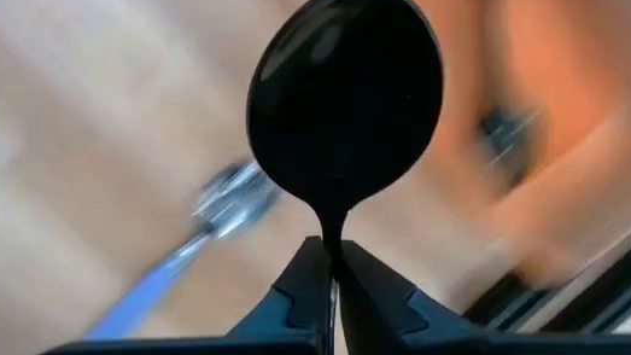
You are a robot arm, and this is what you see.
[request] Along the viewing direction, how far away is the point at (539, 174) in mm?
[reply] 238mm
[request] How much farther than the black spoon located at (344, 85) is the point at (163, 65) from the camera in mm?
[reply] 108mm
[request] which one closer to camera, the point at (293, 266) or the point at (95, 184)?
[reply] the point at (293, 266)
